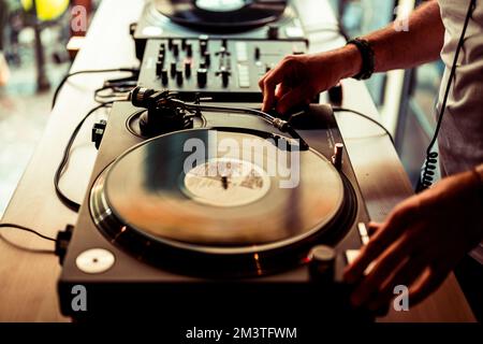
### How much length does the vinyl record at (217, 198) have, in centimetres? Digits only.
32.0

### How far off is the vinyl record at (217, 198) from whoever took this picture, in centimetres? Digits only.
121.2

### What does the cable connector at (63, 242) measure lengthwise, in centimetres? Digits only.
4.6

